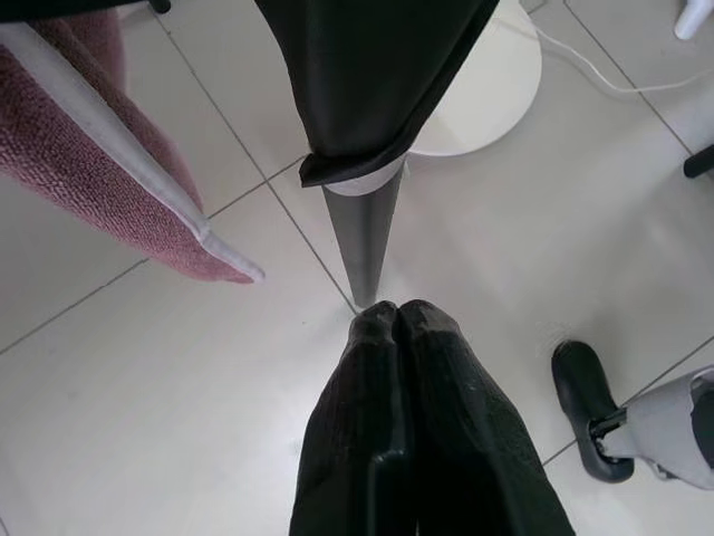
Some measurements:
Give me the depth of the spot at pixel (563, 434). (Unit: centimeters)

approx. 64 centimeters

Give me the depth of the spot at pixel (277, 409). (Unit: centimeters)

approx. 64 centimeters

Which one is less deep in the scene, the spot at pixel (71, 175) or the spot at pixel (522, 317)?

the spot at pixel (71, 175)

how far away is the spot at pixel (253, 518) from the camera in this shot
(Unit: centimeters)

approx. 61 centimeters

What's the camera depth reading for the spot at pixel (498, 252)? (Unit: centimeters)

approx. 69 centimeters

